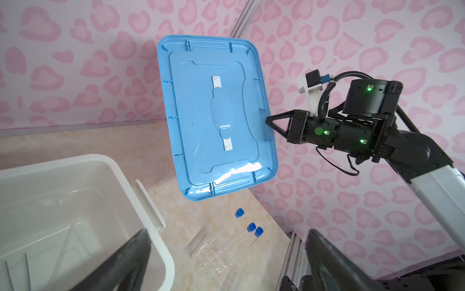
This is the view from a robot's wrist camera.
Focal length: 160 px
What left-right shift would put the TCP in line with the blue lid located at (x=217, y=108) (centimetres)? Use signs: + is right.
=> -1.7
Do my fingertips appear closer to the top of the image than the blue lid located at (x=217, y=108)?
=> no
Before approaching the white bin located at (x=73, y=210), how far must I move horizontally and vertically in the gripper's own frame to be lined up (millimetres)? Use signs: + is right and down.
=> -290, 157
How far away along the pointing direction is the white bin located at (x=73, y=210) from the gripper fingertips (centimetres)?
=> 16.8
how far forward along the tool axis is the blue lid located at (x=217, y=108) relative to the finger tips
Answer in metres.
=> 0.308
